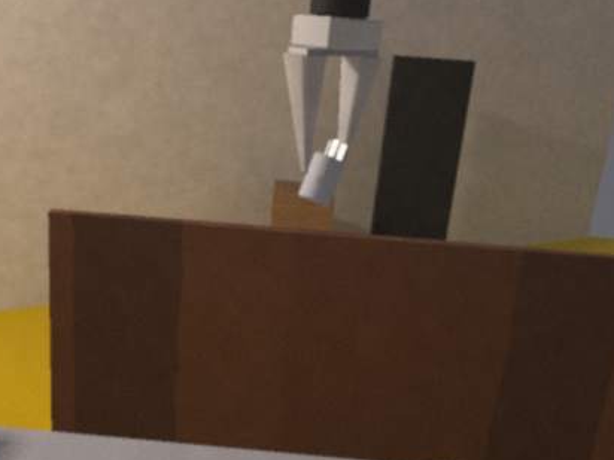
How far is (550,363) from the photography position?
0.994 metres

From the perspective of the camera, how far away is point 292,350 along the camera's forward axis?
0.971 m

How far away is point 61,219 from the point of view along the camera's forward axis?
898 millimetres

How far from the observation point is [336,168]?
0.607 m

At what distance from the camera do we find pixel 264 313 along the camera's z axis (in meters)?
0.952

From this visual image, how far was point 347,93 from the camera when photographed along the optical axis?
1.997ft

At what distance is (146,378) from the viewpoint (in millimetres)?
975
